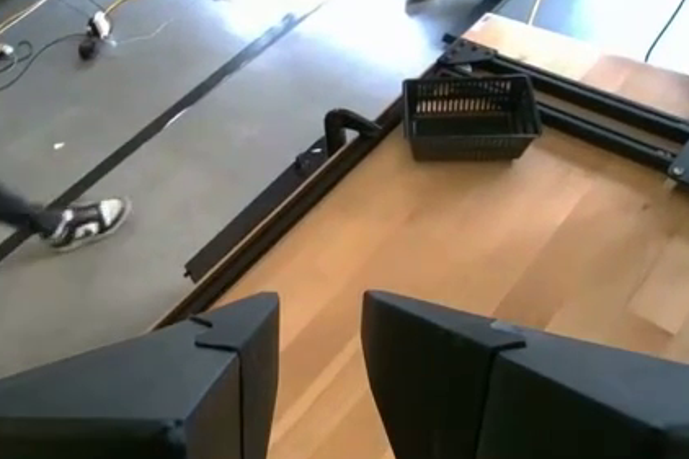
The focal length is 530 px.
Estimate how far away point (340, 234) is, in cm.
65.0
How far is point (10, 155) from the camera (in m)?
2.42
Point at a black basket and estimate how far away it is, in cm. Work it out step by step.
Location: (469, 120)
Opposite edges: (404, 117), (537, 117)
Span in pixels = 537 - 404 = 133 px
Physical span ≈ 16.5 cm
Depth = focal length * physical span / span in pixels = 530 * 16.5 / 133 = 65.8 cm
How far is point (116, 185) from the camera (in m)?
2.16
